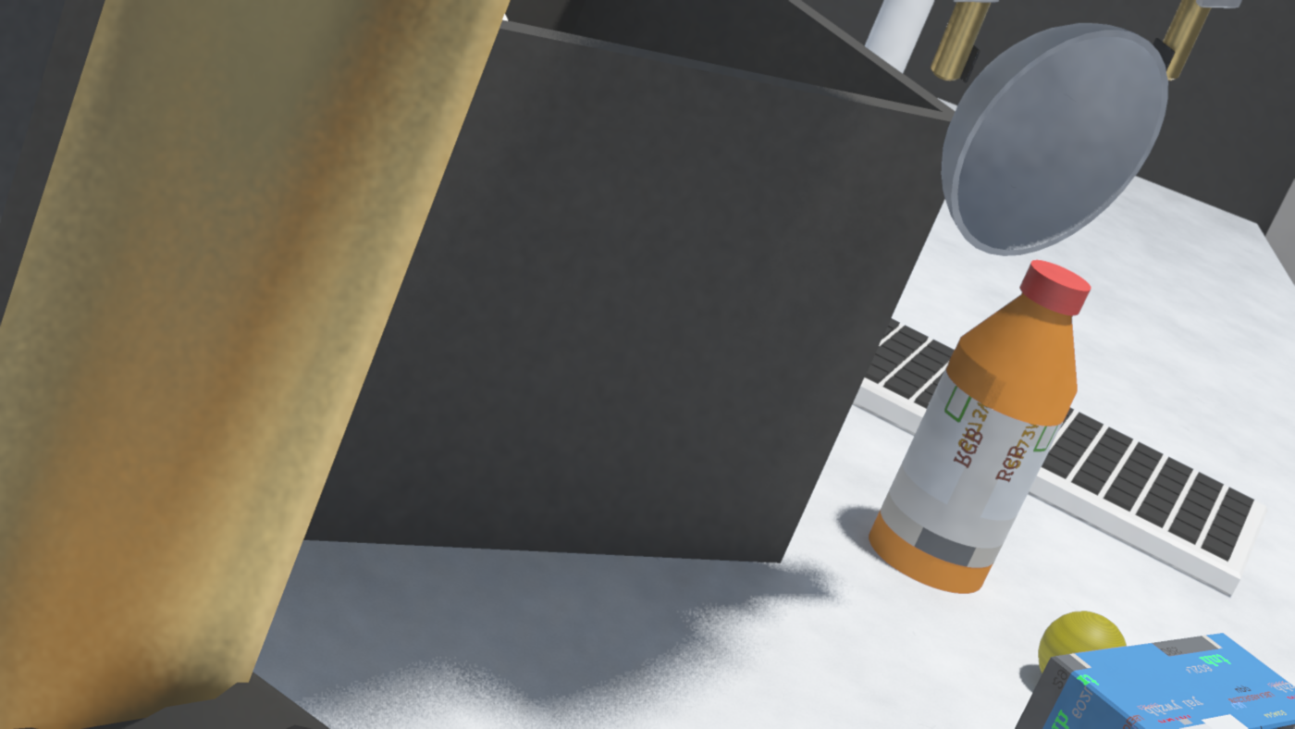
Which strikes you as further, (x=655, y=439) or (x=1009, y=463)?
(x=1009, y=463)

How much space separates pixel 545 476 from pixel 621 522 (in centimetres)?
5.1

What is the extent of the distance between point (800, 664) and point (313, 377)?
514 millimetres

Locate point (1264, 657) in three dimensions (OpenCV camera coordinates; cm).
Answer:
(31.1, 14.7, 117.5)

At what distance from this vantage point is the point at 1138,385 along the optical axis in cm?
151.1

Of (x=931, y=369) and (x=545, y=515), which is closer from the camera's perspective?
(x=545, y=515)

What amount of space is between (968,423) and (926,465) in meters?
0.031

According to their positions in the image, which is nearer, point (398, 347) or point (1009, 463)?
point (398, 347)

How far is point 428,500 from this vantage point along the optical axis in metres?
0.938

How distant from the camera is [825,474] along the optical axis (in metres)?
1.178

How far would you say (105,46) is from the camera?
1.576 feet

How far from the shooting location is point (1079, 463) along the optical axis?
1.291 metres

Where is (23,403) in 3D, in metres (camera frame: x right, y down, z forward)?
(-0.133, 0.008, 0.497)

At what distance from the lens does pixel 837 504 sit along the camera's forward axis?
114.8 cm

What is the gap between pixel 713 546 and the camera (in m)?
1.034

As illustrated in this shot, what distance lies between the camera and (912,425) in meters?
1.272

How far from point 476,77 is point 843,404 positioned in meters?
0.554
